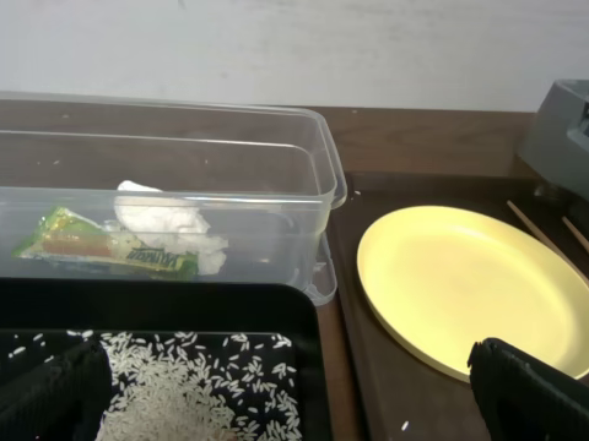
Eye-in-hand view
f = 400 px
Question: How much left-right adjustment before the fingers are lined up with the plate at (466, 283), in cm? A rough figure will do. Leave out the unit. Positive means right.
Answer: 15

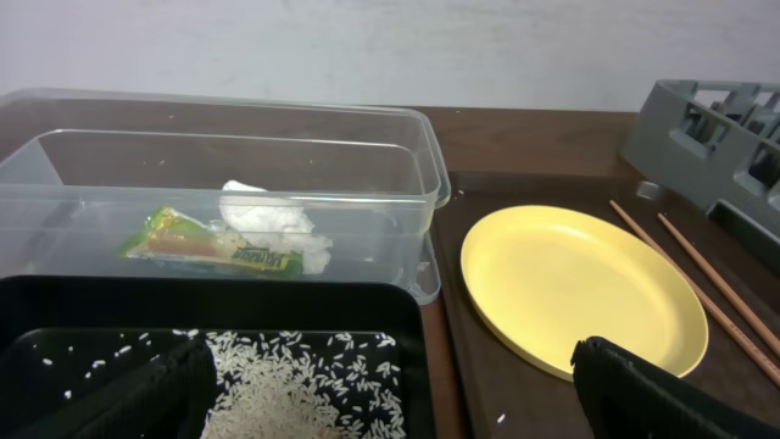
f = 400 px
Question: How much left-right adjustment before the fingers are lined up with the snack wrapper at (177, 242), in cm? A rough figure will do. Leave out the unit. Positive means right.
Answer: -14

